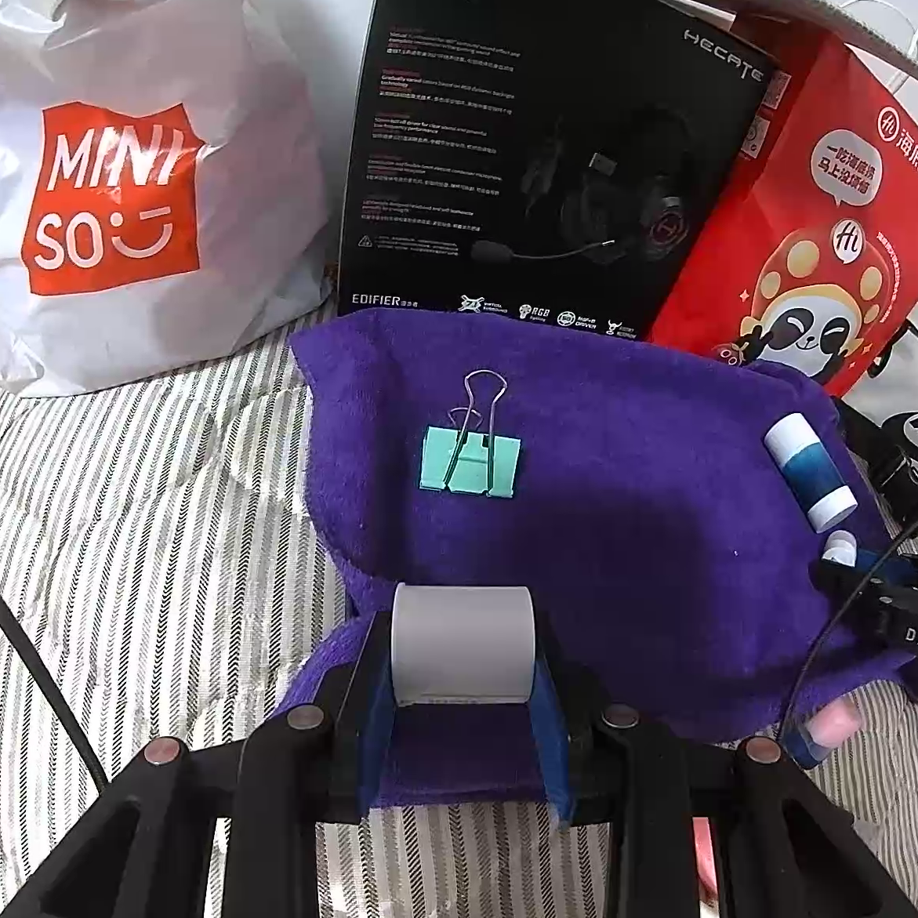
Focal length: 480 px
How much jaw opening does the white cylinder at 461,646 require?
About 3.1 centimetres.
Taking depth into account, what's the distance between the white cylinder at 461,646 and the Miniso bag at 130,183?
About 18.8 centimetres.
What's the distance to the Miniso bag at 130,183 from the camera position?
About 11.3 centimetres.
